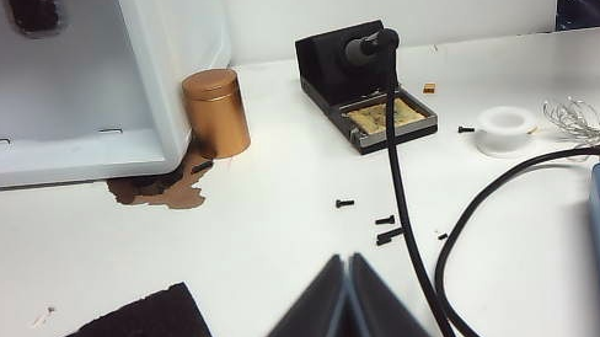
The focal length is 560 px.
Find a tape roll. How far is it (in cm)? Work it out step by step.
Location: (503, 135)
Edges: (476, 131), (532, 131)
Apparent size = 532 - 476 = 56 px
Real size ≈ 4.2 cm
Distance from the camera = focal length · real size / apparent size = 560 · 4.2 / 56 = 42.0 cm
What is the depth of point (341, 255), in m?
0.345
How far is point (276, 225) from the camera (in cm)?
37.5
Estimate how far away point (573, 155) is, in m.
0.398
